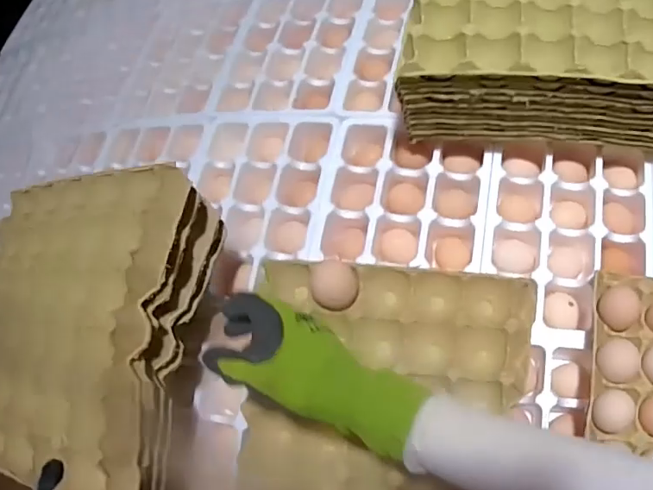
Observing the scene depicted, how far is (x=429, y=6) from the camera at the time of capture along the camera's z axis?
49.0 cm

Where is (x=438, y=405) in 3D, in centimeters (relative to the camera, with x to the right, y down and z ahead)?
(6.5, 9.6, 30.3)

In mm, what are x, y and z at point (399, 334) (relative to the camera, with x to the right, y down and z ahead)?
(67, 82, 482)

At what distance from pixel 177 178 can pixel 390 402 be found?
11.05 inches

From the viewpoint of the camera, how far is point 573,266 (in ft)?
1.745

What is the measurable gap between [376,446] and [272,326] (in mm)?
109

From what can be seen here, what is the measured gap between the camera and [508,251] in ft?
1.766

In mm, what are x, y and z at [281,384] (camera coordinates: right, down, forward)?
(-32, 88, 336)

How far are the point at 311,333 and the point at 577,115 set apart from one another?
33.5cm

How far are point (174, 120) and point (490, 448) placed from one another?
1.995 ft

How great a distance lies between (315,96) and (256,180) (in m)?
0.134

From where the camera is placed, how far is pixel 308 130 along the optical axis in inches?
25.37

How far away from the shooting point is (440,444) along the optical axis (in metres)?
0.299

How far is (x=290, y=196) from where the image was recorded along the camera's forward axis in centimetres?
62.7

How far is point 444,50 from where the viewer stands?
1.533 feet

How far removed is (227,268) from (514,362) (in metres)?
0.336

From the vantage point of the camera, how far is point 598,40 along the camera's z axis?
0.423 m

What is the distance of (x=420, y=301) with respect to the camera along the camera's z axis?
0.481 metres
